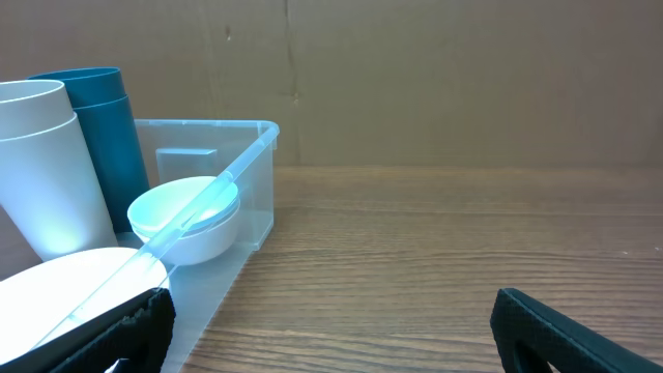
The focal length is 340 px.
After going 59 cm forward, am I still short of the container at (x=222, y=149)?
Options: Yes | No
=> No
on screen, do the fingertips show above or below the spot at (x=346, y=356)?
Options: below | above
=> above
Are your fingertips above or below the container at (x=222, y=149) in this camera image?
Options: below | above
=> below
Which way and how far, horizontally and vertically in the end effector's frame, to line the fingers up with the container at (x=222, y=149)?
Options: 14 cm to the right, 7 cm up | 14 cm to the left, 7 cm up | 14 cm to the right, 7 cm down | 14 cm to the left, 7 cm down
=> 14 cm to the left, 7 cm down
